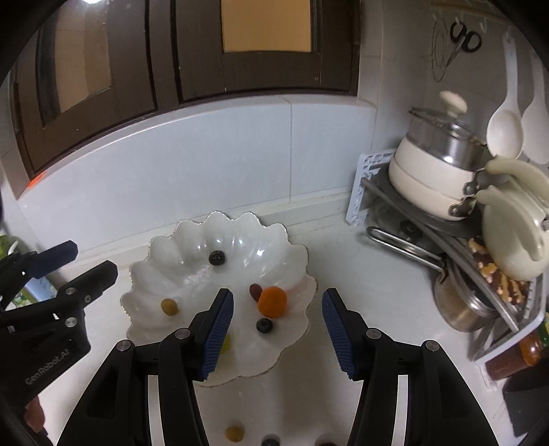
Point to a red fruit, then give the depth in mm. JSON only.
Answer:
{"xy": [254, 292], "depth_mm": 313}

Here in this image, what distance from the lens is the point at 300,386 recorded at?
0.743ft

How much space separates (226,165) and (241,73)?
0.17m

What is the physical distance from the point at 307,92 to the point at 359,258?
1.122 feet

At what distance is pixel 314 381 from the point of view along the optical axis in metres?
0.23

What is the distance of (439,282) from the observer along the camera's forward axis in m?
0.29

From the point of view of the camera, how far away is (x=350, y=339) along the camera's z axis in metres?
0.07

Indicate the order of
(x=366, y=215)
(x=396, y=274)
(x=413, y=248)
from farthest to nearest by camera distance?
(x=366, y=215) → (x=396, y=274) → (x=413, y=248)

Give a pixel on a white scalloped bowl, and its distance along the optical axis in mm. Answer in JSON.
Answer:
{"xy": [192, 233], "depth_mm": 361}

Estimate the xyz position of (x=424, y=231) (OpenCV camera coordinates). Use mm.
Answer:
(216, -7, 259)

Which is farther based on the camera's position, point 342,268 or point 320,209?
point 320,209

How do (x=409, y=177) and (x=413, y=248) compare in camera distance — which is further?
(x=413, y=248)

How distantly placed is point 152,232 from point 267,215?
0.23 m

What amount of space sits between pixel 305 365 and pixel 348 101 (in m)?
0.46

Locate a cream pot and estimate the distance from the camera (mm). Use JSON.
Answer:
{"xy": [432, 178], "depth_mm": 236}

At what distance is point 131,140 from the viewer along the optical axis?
0.788 ft

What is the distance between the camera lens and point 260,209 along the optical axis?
41.3 cm

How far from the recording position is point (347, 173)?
0.43 meters

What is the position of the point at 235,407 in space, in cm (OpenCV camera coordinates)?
(-5.5, 22.2, 20.3)

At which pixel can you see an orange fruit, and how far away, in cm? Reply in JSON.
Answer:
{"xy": [271, 301], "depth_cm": 27.4}

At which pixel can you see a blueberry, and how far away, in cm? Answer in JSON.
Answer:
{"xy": [265, 325], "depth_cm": 27.2}

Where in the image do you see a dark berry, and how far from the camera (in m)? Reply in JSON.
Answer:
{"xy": [217, 257], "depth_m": 0.354}

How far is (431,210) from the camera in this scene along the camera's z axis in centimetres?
25.4
